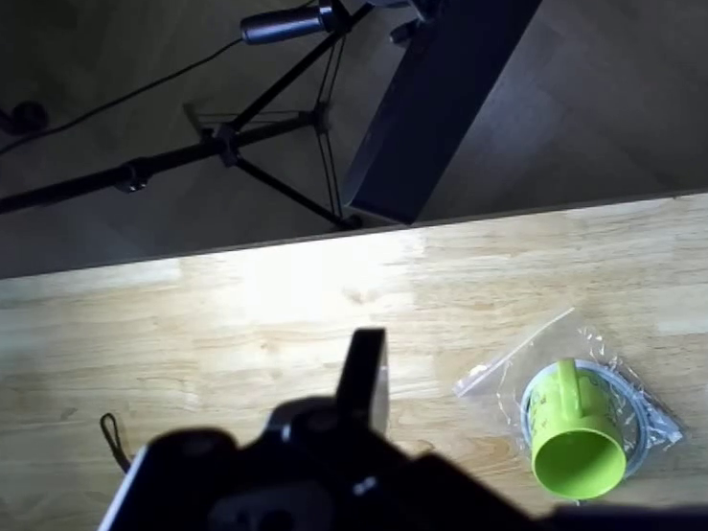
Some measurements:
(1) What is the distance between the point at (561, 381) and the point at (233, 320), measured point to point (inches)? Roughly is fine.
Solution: Roughly 15 in.
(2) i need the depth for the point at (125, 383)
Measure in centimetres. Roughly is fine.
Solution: The point at (125, 383) sits about 89 cm away.
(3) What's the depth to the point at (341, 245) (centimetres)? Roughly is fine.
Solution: Roughly 74 cm from the viewpoint.
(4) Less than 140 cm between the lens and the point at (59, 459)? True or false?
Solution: True.
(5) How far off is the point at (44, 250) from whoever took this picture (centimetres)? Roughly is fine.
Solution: 181 cm.
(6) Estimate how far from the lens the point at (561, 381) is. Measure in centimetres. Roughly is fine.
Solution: 62 cm or so.
